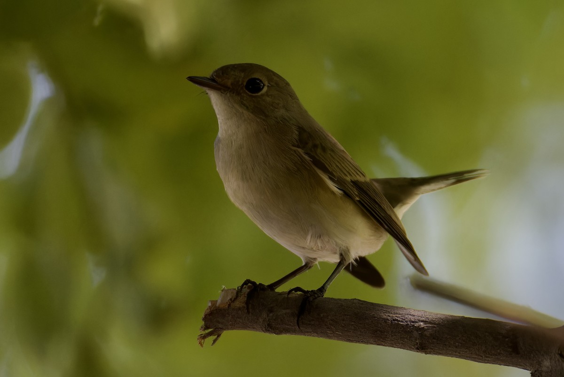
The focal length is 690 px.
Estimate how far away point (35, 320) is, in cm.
23.2
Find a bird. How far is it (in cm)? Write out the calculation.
Location: (306, 178)
Edge pixels: (189, 76), (428, 273)
Apparent size = √((428 − 189)² + (273 − 76)²) = 310 px
Physical size ≈ 9.6 cm
Depth = focal length × physical size ÷ apparent size = 690 × 9.6 ÷ 310 = 21.4 cm
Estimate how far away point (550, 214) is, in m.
0.25
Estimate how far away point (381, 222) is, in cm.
22.3
